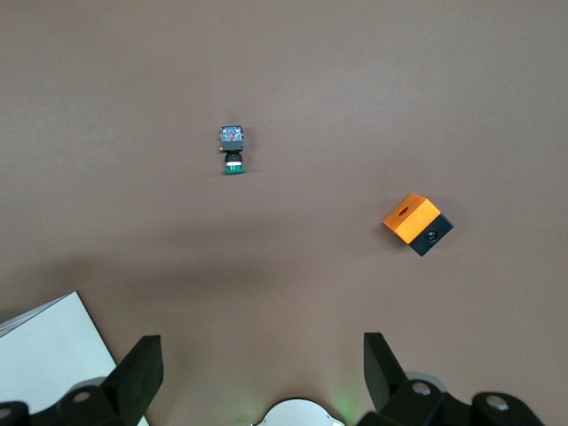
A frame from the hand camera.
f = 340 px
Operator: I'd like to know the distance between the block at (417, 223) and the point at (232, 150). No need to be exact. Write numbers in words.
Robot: Thirteen inches
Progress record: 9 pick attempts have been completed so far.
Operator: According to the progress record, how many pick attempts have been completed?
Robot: According to the record, 9 pick attempts have been completed.
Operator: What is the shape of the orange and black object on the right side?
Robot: The object has a rectangular, box-like shape.
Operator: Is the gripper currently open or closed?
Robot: The gripper is open.
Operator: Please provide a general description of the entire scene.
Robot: A plain, brownish-grey surface holds a small blue, black and green item and an orange and black block-like object. A white, flat-sided object is partly visible at the lower left. The black fingers of a gripper extend into view along the bottom edge, with a rounded white shape between them.
